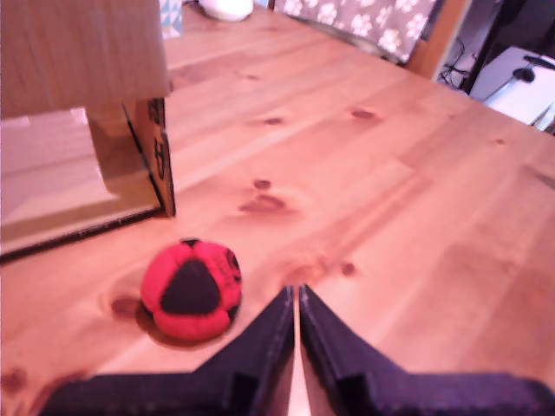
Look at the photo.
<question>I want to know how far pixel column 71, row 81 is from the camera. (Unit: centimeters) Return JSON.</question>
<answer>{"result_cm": 18.9}</answer>
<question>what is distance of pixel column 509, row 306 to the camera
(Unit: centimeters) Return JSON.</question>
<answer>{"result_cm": 27.4}</answer>
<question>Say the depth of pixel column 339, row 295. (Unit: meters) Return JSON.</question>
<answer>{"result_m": 0.264}</answer>
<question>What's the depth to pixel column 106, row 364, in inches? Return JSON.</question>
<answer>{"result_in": 8.5}</answer>
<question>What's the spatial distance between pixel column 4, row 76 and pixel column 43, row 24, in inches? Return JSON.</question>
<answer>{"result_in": 1.2}</answer>
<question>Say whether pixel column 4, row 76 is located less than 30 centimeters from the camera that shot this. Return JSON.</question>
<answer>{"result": true}</answer>
